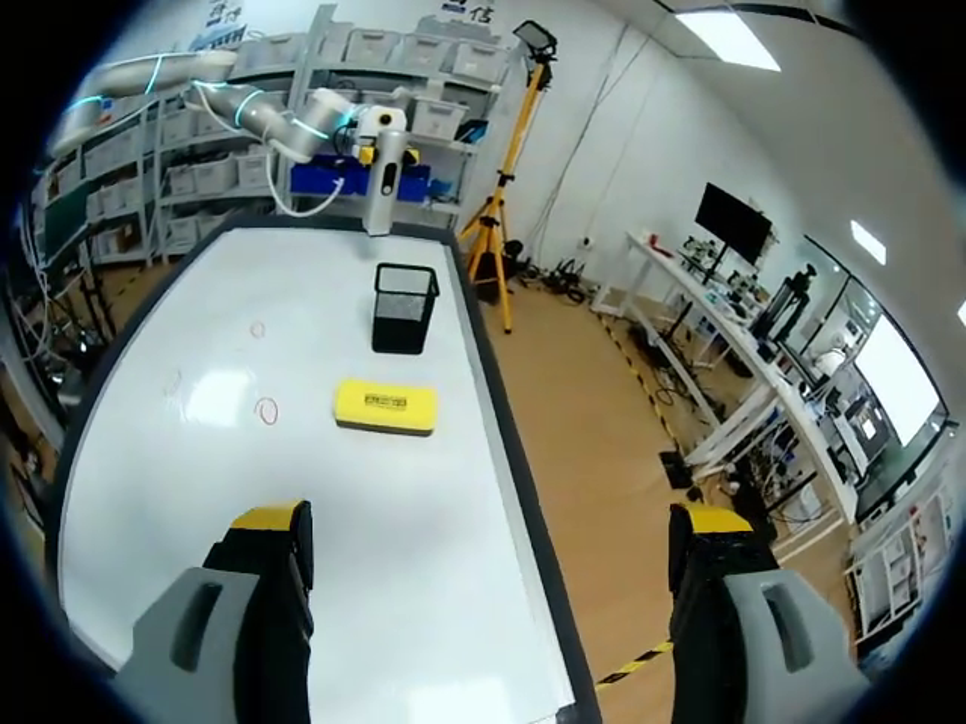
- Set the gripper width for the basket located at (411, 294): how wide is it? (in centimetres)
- My estimate is 7.4cm.
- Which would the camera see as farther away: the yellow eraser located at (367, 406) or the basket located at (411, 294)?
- The basket sits farther back.
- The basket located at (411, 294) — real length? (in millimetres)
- Around 119mm long.
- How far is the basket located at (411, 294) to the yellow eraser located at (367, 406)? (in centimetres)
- Around 14.0cm.
